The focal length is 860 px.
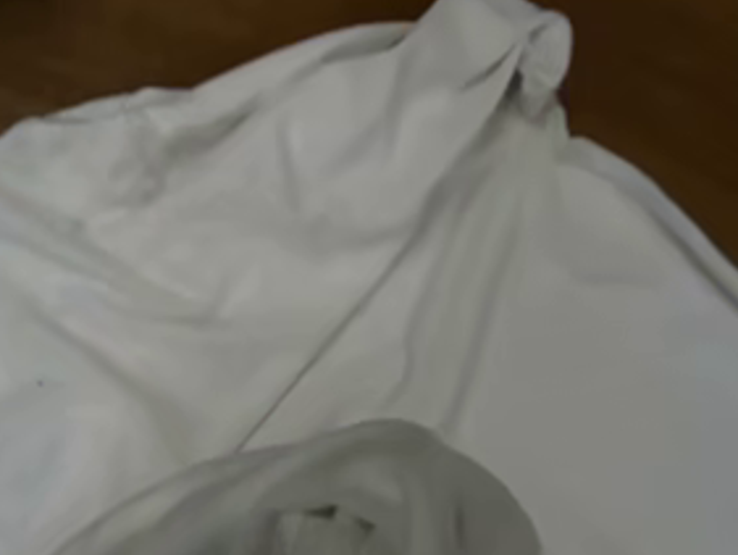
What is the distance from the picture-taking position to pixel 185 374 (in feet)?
0.99

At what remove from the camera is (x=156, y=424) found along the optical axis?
293mm

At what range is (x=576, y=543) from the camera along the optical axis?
1.116ft

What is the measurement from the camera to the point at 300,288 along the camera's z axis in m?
0.33

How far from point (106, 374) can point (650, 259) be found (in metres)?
0.25

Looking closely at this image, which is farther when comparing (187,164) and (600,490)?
(600,490)

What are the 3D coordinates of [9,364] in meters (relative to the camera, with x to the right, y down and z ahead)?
(-0.119, 0.029, 0.281)

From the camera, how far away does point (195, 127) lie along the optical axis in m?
0.31

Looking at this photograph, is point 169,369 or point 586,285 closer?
point 169,369

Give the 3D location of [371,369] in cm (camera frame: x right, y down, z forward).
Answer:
(0.1, 3.5, 32.8)

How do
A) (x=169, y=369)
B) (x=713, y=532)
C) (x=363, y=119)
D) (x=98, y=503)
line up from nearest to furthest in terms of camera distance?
(x=98, y=503)
(x=169, y=369)
(x=363, y=119)
(x=713, y=532)

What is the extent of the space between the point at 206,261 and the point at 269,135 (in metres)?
0.05

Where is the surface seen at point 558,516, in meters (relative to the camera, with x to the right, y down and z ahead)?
(0.075, 0.095, 0.340)

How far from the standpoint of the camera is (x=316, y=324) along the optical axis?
0.33 meters

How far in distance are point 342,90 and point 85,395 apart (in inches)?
5.61

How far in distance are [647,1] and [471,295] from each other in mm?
202

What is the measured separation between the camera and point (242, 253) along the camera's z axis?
1.056 ft

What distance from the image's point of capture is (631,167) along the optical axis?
40.4 cm

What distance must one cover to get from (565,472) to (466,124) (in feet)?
0.48

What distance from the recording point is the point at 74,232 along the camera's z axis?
29.9 cm

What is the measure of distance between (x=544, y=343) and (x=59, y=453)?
196 millimetres

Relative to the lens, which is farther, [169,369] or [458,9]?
[458,9]

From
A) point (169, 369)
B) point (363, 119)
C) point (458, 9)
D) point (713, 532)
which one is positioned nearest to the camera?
point (169, 369)
